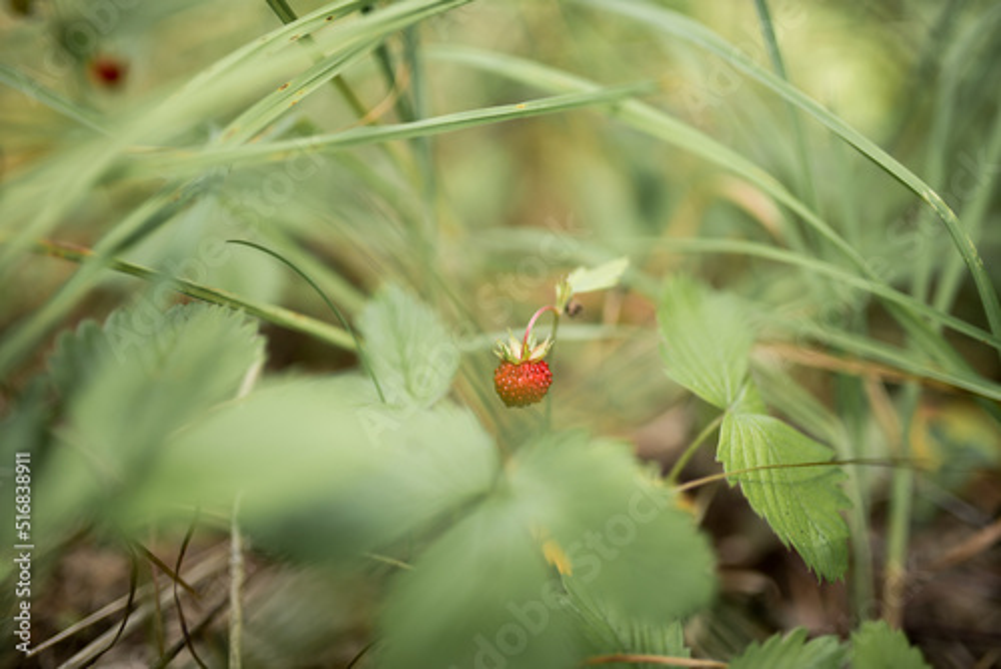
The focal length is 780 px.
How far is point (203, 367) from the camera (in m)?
0.136
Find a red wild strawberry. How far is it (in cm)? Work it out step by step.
Location: (523, 373)
Edges: (517, 405), (529, 343)
Apparent span = √((529 − 517)² + (405 − 343)²) = 63 px
Physical span ≈ 1.2 cm
Depth = focal length × physical span ÷ apparent span = 780 × 1.2 ÷ 63 = 14.9 cm
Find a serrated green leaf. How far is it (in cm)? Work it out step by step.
Location: (613, 527)
Edges: (527, 447), (699, 607)
Apparent span = √((699 − 527)² + (607 − 447)²) = 235 px
Physical span ≈ 3.8 cm
Depth = focal length × physical span ÷ apparent span = 780 × 3.8 ÷ 235 = 12.6 cm
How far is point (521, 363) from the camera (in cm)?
15.2
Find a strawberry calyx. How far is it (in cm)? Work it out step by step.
Location: (523, 349)
Edges: (495, 351), (551, 347)
Apparent span = √((551 − 495)² + (351 − 347)²) = 56 px
Physical span ≈ 1.1 cm
Depth = focal length × physical span ÷ apparent span = 780 × 1.1 ÷ 56 = 15.3 cm
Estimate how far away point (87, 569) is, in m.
0.198
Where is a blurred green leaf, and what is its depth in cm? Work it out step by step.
Location: (323, 467)
Edges: (135, 491), (495, 459)
Apparent span = √((495 − 135)² + (491 − 459)²) = 361 px
Physical span ≈ 5.5 cm
Depth = focal length × physical span ÷ apparent span = 780 × 5.5 ÷ 361 = 11.9 cm
